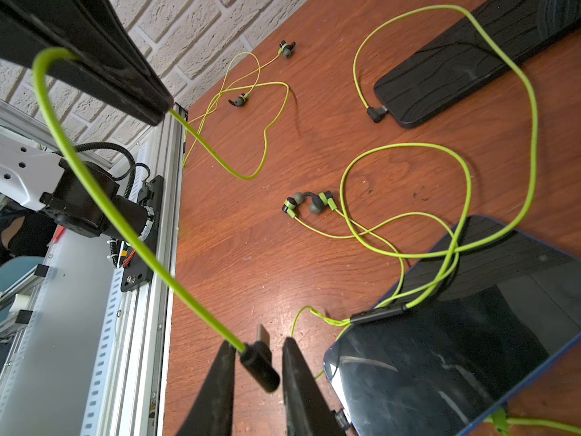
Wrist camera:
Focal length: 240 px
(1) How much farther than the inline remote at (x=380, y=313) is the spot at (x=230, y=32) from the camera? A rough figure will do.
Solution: ~29 cm
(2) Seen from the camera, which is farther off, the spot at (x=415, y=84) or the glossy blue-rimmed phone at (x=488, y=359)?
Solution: The spot at (x=415, y=84)
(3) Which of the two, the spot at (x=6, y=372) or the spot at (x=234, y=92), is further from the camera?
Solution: The spot at (x=6, y=372)
